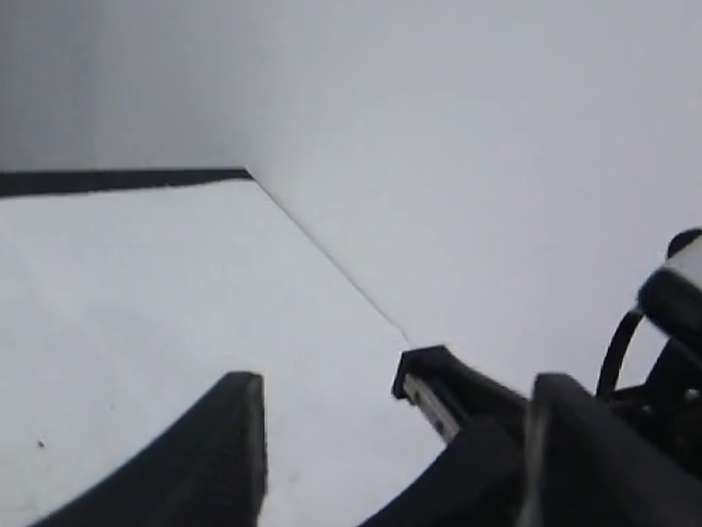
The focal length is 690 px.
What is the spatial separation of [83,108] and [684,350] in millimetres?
1043

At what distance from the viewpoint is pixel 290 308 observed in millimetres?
759

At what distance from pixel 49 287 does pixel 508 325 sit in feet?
1.537

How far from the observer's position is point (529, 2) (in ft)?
2.247

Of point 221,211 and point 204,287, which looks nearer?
point 204,287

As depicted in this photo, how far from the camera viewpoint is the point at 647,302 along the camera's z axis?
0.197m

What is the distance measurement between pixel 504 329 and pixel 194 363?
0.354 m

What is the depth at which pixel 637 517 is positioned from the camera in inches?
2.90

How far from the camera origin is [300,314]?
2.497 ft

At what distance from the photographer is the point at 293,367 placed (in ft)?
2.254

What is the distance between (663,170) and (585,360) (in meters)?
0.217

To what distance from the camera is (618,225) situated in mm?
687

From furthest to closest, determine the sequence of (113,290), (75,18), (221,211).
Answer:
(75,18) > (221,211) > (113,290)

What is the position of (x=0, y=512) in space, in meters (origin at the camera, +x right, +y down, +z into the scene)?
(-0.206, 0.146, 0.431)

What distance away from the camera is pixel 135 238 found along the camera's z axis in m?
0.690

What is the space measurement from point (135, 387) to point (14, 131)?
78.8 cm

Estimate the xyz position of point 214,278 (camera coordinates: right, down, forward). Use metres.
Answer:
(-0.138, 0.015, 0.715)

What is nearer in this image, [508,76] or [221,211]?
[508,76]

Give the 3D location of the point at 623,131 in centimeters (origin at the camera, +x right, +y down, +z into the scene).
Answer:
(26.6, -12.9, 66.3)

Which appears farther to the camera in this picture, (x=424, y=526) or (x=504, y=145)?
(x=504, y=145)

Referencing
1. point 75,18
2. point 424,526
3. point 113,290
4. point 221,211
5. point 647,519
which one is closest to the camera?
point 647,519

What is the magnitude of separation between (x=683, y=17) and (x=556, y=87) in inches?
5.08

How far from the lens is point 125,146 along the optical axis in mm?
1043
